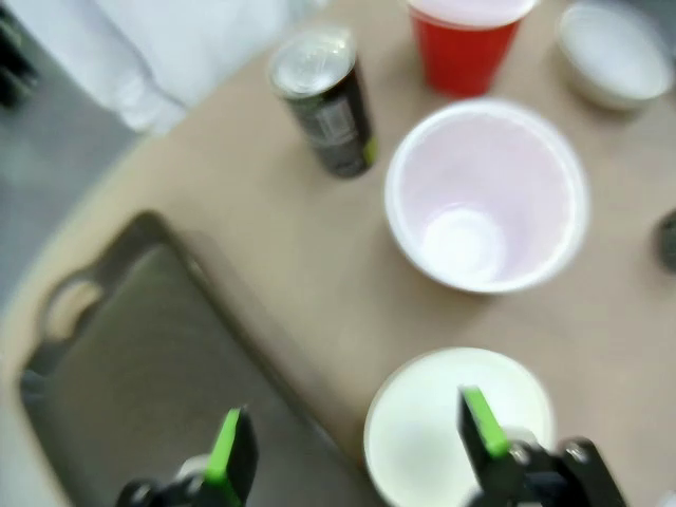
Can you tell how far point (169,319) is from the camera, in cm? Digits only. 27.5
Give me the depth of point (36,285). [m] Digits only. 0.305
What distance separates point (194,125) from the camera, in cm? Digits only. 32.0
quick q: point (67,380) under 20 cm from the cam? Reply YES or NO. NO
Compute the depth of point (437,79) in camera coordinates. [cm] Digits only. 28.6
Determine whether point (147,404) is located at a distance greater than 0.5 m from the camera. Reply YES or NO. NO
